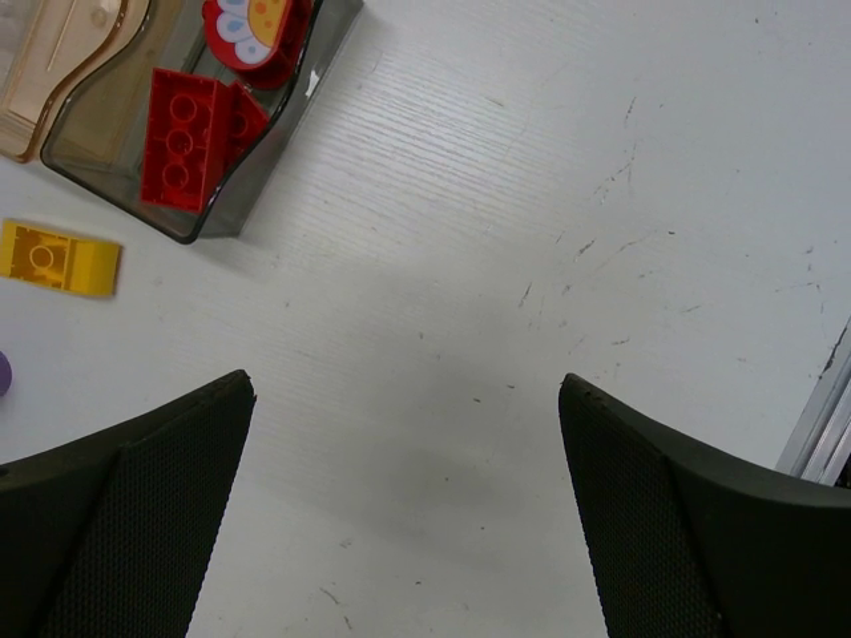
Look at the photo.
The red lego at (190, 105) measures 3.7cm across.
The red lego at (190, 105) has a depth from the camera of 24.9cm.
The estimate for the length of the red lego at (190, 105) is 6.2cm.
